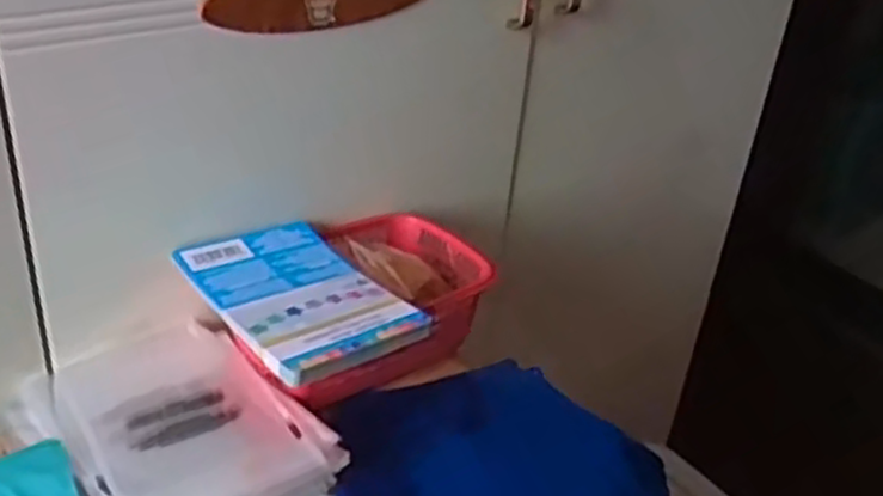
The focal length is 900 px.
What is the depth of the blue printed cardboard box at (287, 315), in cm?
65.5
